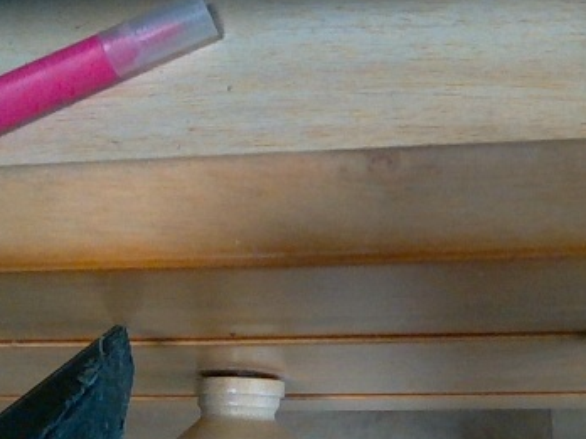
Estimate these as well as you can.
<question>Tell me how far into the scene the open drawer near 339,211 sits, measured from the camera. [inches] A rough figure will do.</question>
<answer>3 inches</answer>
<question>I'm trying to tell which is farther from the camera, the knob near 236,429 or the pink marker near 21,105.</question>
<answer>the pink marker</answer>
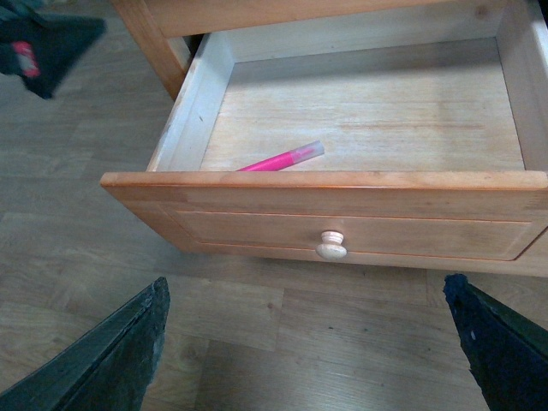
<question>Tell me how far into the scene the pink marker near 279,159 sits, measured from the camera. [inches] A rough figure will do.</question>
<answer>14 inches</answer>
<question>I'm trying to tell which is farther from the camera, the surface at 488,150 or the open drawer near 325,180.</question>
<answer>the surface at 488,150</answer>
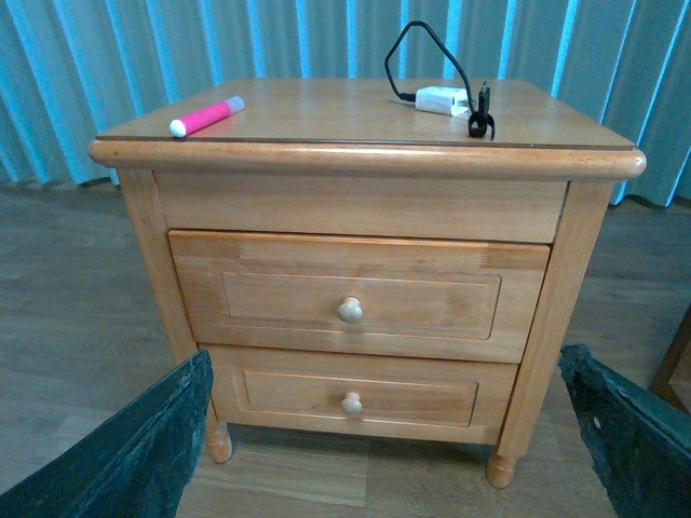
<question>Tell me how far into the scene the white charger block near 444,100 sits, measured from the camera. [inches] A rough figure will do.</question>
<answer>18 inches</answer>
<question>I'm trying to tell which is farther from the camera, the surface at 332,417 or the surface at 56,355.</question>
<answer>the surface at 56,355</answer>
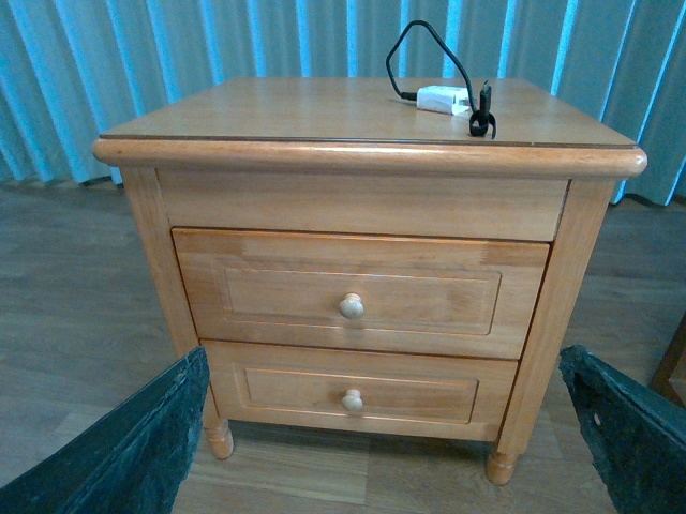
<question>Tell me how far into the scene the nightstand near 364,161 sits, measured from the camera. [inches] A rough figure will do.</question>
<answer>14 inches</answer>
<question>I'm trying to tell which is farther from the camera, the surface at 51,157 or the surface at 447,18.</question>
<answer>the surface at 51,157</answer>
